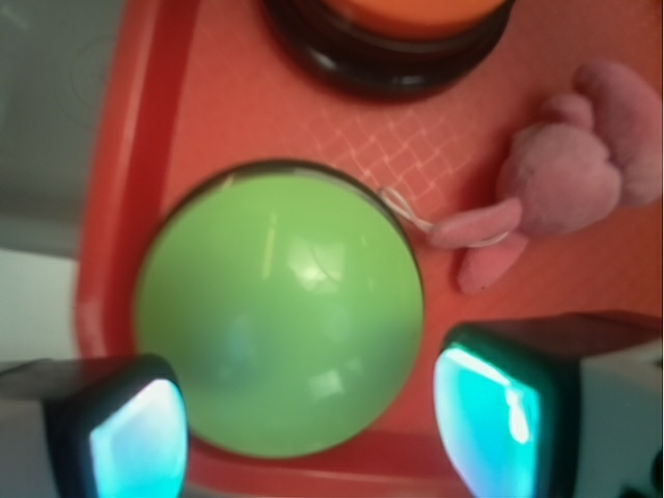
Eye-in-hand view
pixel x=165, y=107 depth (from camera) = 10.3 cm
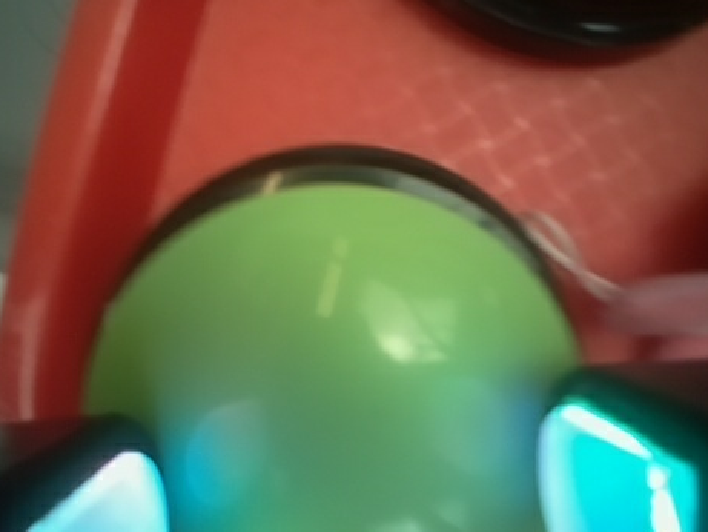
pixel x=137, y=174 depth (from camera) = 9.1 cm
